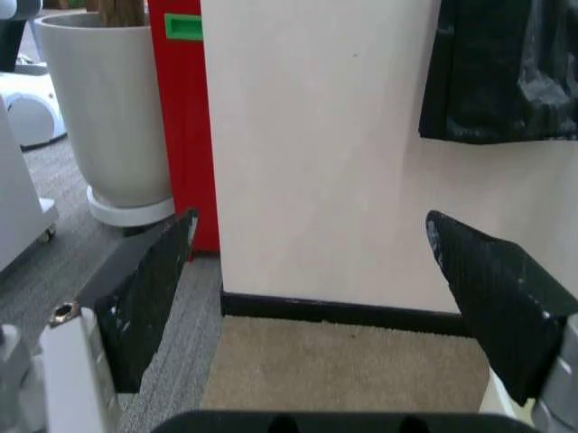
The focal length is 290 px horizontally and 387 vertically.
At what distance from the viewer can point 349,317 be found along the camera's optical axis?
74.4cm

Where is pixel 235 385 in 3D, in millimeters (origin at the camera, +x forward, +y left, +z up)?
(638, 110, -277)

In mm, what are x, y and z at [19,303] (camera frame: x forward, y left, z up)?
(781, 714, -175)

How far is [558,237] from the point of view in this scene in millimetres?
614

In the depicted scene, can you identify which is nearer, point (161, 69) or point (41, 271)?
point (161, 69)

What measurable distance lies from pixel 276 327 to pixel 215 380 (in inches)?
6.93

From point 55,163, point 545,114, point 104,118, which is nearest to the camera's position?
point 545,114

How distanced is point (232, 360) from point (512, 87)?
67.2cm

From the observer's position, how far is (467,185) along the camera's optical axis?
0.59m

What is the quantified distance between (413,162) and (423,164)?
20 millimetres

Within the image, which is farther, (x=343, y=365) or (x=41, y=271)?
(x=41, y=271)

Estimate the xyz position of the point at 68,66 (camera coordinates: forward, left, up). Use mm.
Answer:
(726, 542, 281)

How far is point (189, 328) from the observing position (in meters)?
0.75

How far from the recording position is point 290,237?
0.67 metres

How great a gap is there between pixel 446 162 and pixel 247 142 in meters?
0.40

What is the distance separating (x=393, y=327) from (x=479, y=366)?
0.20 metres

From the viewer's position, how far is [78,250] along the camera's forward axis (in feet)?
3.07

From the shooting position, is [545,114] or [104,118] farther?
[104,118]

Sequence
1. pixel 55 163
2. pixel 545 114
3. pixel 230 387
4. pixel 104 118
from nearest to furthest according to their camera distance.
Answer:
pixel 545 114
pixel 230 387
pixel 104 118
pixel 55 163

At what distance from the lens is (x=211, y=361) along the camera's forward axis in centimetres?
68.9

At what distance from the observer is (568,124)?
1.607 ft

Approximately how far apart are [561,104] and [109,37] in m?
0.93

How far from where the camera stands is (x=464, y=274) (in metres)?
0.10
